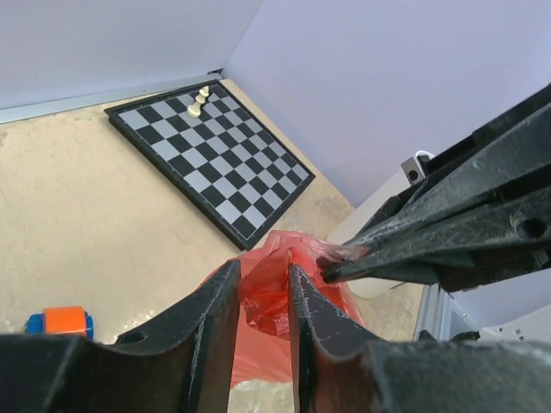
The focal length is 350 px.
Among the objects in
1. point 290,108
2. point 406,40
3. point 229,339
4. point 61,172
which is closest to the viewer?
point 229,339

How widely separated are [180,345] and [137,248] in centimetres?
43.5

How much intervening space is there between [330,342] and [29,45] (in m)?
0.55

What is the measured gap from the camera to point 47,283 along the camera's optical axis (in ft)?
1.25

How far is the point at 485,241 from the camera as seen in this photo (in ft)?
0.44

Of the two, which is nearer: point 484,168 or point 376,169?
point 484,168

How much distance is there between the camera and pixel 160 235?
49.7 centimetres

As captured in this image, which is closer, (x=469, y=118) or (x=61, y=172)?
(x=61, y=172)

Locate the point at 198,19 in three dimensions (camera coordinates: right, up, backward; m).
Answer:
(-0.148, 0.361, -0.673)

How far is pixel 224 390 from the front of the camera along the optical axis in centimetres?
11.2

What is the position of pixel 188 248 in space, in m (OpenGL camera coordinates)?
(-0.127, -0.062, -0.511)

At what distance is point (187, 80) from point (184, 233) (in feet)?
1.37

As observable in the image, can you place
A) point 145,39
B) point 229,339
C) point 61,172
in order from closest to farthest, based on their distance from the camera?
point 229,339
point 61,172
point 145,39

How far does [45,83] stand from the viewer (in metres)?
0.51

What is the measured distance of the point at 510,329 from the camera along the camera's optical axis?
0.51 m

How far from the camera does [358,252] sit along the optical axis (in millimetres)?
143

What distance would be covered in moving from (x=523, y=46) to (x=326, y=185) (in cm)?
46.2

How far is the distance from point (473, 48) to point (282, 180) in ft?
1.46

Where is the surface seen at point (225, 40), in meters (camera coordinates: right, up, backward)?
(-0.115, 0.384, -0.810)

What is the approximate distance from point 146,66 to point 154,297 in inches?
17.80

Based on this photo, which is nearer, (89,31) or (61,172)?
(61,172)

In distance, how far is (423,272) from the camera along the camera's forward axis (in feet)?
0.59

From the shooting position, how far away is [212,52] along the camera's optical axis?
31.63 inches
